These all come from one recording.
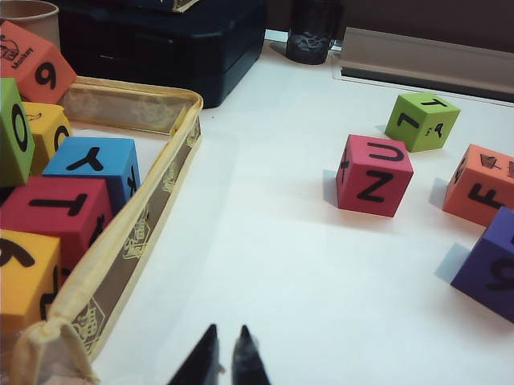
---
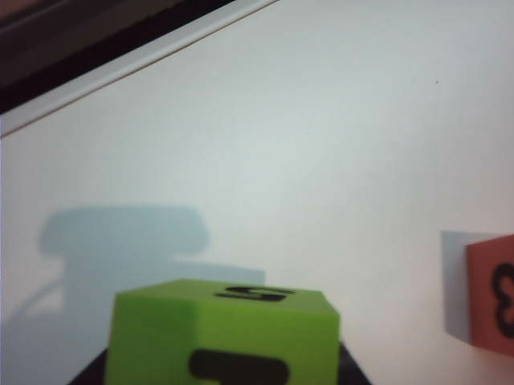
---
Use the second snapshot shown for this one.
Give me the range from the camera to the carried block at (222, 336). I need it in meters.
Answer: 0.074 metres.
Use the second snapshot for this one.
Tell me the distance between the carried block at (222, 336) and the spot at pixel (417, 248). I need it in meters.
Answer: 0.149 metres.
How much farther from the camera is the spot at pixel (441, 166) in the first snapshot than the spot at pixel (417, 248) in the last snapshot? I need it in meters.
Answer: 0.217 metres.
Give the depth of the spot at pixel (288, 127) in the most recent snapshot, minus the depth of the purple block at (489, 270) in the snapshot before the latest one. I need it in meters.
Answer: -0.038 metres.
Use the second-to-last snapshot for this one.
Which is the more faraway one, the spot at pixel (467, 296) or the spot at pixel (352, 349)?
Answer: The spot at pixel (467, 296).
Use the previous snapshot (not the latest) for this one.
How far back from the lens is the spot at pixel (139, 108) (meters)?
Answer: 0.378 metres.
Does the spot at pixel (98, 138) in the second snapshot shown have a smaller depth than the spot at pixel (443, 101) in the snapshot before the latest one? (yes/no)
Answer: Yes.
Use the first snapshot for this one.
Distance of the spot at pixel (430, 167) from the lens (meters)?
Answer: 0.404 metres.
